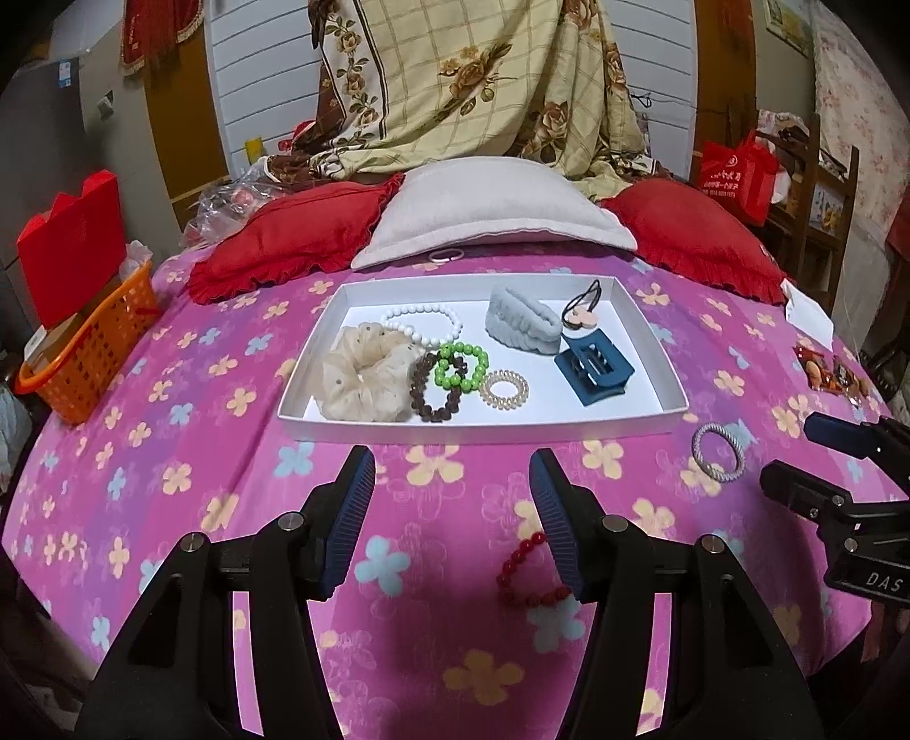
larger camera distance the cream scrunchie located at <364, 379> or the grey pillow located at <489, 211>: grey pillow
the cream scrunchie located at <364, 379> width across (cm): 7.7
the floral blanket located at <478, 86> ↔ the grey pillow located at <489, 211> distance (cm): 64.1
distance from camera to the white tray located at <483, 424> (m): 0.244
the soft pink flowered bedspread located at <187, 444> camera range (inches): 11.0
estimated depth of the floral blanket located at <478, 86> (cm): 74.1
